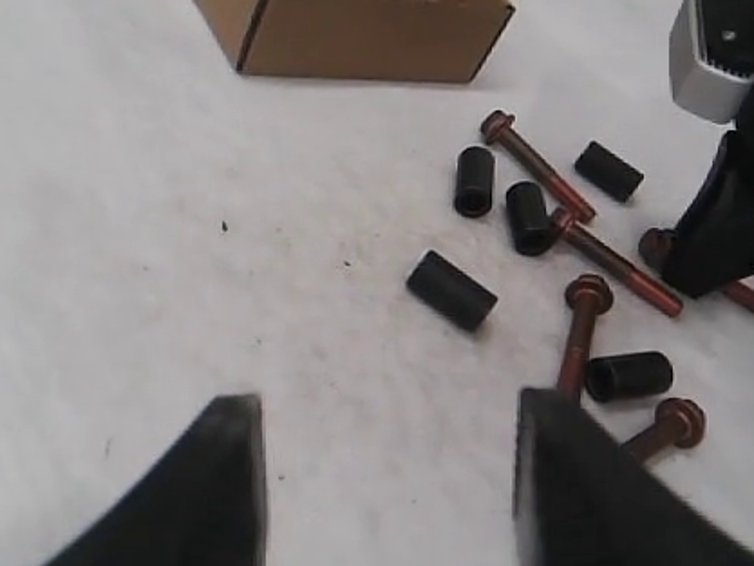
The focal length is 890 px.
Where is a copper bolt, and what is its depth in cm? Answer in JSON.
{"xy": [498, 131], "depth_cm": 45.0}
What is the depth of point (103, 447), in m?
0.25
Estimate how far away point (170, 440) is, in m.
0.26
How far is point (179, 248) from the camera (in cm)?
32.0
